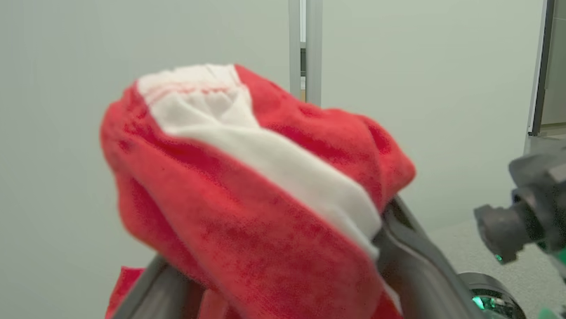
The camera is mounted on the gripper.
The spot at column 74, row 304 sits 27 inches from the camera.
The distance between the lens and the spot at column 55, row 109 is 24 inches.
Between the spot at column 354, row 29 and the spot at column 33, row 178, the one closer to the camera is the spot at column 33, row 178.
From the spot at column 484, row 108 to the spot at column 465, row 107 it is 4 inches.
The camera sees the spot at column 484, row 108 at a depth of 46 inches.
